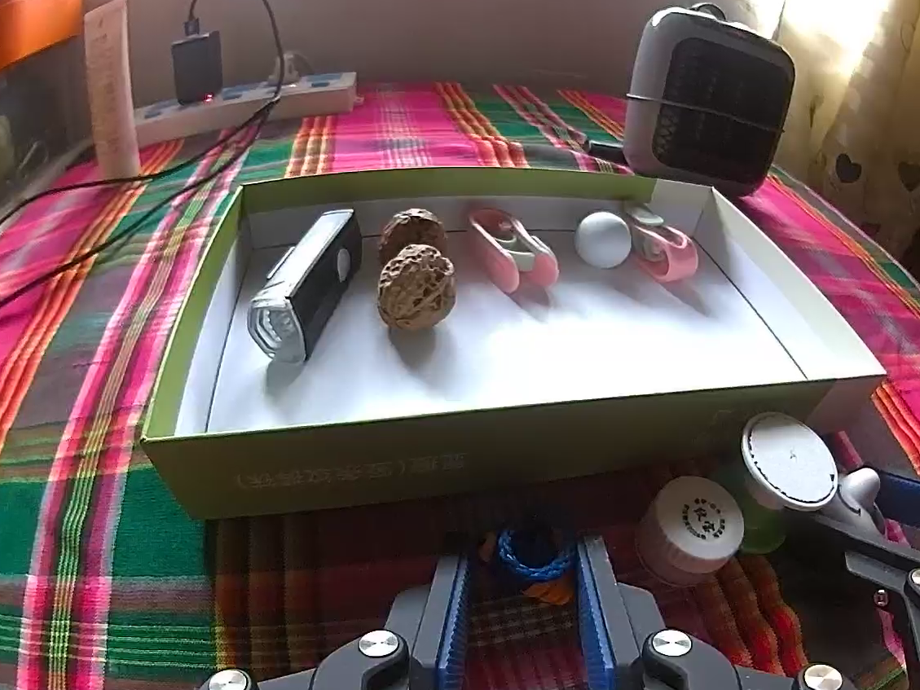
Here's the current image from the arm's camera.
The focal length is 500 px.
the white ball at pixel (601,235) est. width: 1.0 inches
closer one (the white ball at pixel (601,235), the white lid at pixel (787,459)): The white lid
